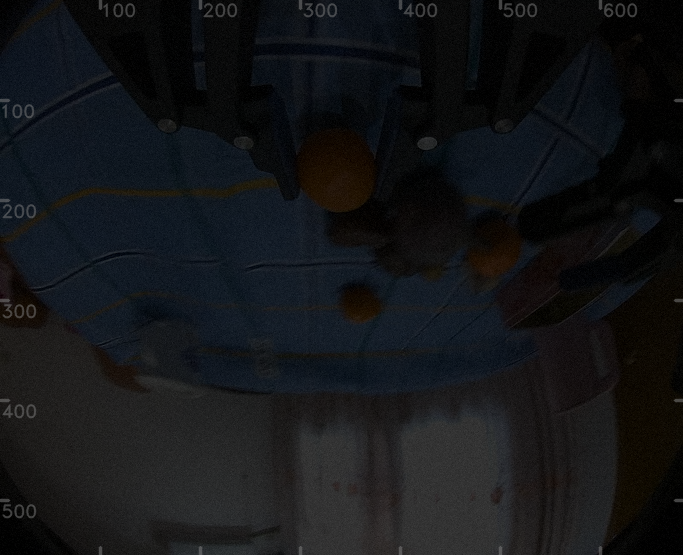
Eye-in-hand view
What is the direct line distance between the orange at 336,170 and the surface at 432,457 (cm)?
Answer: 150.0
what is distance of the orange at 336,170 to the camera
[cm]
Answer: 9.9
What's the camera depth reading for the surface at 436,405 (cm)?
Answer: 115.3
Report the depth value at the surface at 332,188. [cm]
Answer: 10.4
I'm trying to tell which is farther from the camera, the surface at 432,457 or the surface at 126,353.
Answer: surface at 432,457
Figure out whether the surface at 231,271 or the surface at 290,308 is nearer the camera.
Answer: surface at 231,271
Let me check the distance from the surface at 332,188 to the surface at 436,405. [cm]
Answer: 140.8
